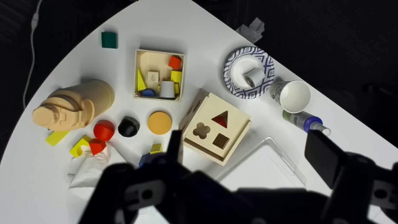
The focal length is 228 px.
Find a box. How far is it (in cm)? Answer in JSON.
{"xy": [264, 167], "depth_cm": 64.8}
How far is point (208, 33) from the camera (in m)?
0.661
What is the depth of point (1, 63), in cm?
139.1
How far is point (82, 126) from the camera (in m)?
0.479
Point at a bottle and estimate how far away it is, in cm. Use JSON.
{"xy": [99, 97], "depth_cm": 55.6}
